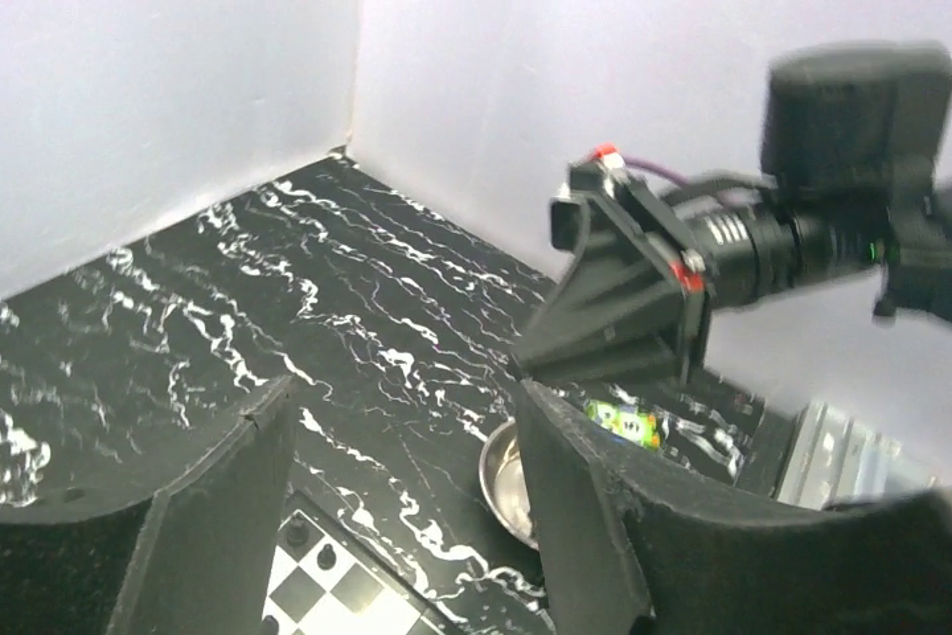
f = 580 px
**Could you estimate how far the black pawn at (324,558) is from the fingertips of the gripper?
Options: 342 mm | 158 mm**
342 mm

**Do you know how far the fingertips are from the chessboard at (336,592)?
Options: 341 mm | 231 mm**
341 mm

**Lateral offset direction of the steel bowl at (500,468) relative to the TCP: left or right?
Options: right | left**
right

